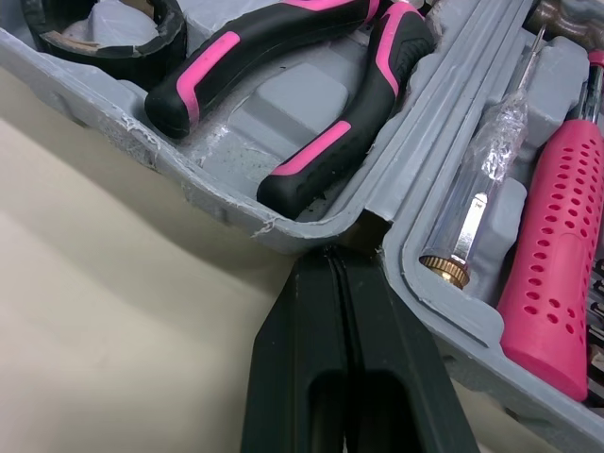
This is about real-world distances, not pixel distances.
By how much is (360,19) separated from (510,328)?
10.7cm

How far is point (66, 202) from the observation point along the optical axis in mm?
97

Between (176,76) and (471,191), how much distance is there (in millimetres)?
79

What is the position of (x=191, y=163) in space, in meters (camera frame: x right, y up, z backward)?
(-0.022, 0.013, -0.078)

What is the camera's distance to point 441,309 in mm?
75

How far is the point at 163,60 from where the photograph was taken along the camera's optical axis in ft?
0.327

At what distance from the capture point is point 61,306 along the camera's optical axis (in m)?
0.086

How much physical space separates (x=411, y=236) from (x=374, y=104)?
0.134 ft

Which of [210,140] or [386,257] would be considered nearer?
[386,257]

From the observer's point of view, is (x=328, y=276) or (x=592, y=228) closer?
(x=328, y=276)

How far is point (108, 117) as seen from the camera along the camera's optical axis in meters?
0.078

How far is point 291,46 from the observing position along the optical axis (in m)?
0.113

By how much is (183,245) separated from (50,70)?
0.160 feet

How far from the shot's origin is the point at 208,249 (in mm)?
99

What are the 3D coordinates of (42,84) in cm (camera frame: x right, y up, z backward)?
(-5.8, 3.3, -8.5)

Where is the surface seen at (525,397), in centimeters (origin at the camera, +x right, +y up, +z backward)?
(4.6, -3.4, -7.2)

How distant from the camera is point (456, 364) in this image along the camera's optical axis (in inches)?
3.03

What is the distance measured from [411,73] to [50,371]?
124mm

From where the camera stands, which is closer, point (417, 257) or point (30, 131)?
point (417, 257)

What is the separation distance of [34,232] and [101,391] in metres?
0.043

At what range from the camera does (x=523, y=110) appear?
0.368ft
